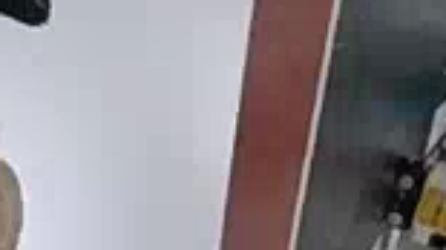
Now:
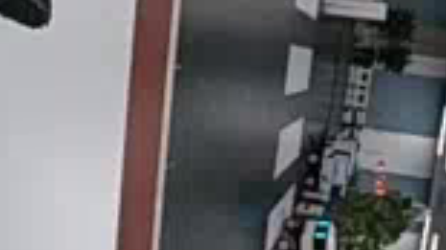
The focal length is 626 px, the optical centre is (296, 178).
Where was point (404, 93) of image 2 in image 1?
out of view
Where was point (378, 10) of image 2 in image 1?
out of view
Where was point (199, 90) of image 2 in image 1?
out of view
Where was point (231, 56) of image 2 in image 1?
out of view
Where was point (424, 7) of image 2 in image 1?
out of view
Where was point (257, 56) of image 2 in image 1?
out of view
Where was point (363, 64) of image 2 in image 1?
out of view
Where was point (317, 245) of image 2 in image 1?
out of view
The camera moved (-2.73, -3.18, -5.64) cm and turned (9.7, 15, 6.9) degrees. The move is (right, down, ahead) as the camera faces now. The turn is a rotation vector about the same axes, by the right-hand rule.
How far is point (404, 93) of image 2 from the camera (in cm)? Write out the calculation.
Same point in image 1: out of view, so can't triangulate
Depth ≈ 1406.6 cm
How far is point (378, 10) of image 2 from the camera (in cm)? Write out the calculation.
Same point in image 1: out of view, so can't triangulate
Depth ≈ 891.2 cm
